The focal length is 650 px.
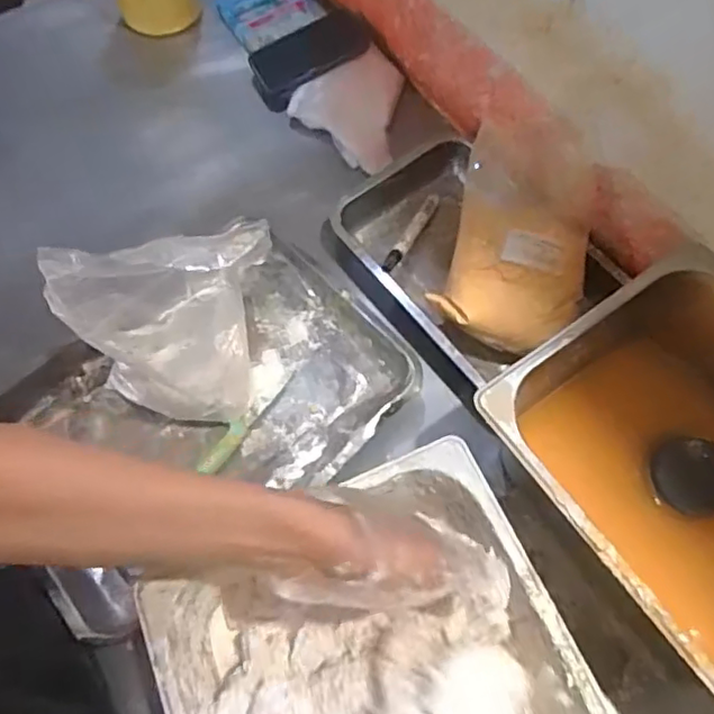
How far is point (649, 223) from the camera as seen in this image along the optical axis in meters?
0.616

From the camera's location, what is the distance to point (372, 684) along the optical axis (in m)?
0.428

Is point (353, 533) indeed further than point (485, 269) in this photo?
No

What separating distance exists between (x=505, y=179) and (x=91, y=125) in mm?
538

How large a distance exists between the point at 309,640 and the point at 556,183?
494 mm

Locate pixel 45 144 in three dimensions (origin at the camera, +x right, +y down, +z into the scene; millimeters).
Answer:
(-412, -282, 848)

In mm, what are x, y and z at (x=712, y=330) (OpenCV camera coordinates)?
(316, -25, 573)

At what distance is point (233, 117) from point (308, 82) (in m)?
0.105

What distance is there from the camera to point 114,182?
811 mm

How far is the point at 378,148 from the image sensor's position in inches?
31.22

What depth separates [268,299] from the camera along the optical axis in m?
0.702

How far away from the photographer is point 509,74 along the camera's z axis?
0.649 m

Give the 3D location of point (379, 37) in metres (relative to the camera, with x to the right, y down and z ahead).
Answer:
(0.028, -0.398, 0.786)

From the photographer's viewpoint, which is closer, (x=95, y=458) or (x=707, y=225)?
(x=95, y=458)

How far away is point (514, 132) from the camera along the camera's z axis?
2.194 ft

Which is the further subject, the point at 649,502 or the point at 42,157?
the point at 42,157

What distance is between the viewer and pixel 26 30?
900 millimetres

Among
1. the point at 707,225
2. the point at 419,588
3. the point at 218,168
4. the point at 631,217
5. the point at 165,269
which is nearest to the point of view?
the point at 419,588

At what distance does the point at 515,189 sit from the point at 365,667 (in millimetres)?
495

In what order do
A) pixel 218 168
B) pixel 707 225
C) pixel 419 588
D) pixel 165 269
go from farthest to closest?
pixel 218 168, pixel 707 225, pixel 165 269, pixel 419 588

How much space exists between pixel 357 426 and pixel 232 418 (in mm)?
124

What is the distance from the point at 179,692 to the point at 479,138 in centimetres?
57.9

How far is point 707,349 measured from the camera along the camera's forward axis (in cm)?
58.0
